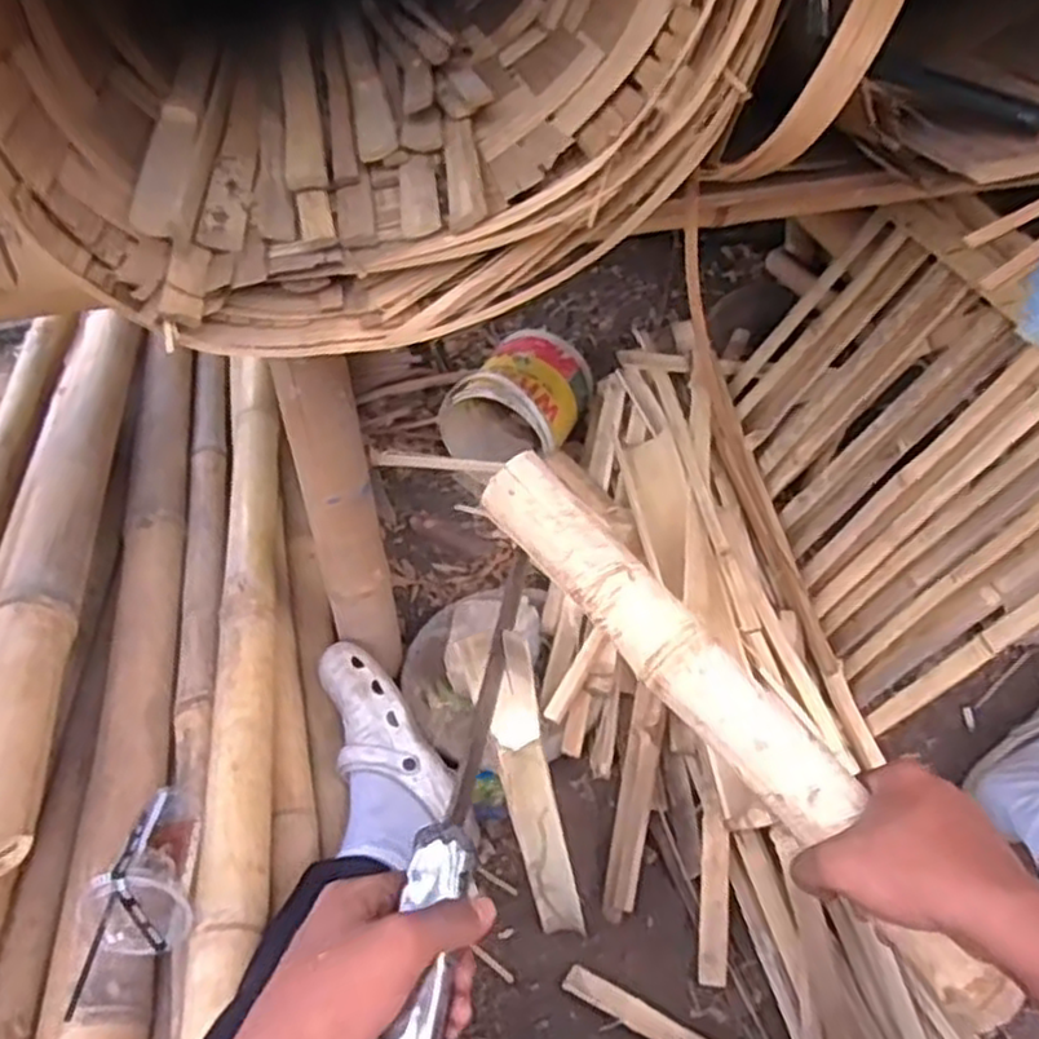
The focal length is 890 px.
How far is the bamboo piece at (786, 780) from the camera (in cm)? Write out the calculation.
Endpoints: (507, 465), (1013, 1018)
Real span ≈ 44.3 cm
Span in pixels = √((1013 − 507)² + (1018 − 465)²) = 750 px
Distance from the camera = focal length × real span / span in pixels = 890 × 44.3 / 750 = 52.6 cm
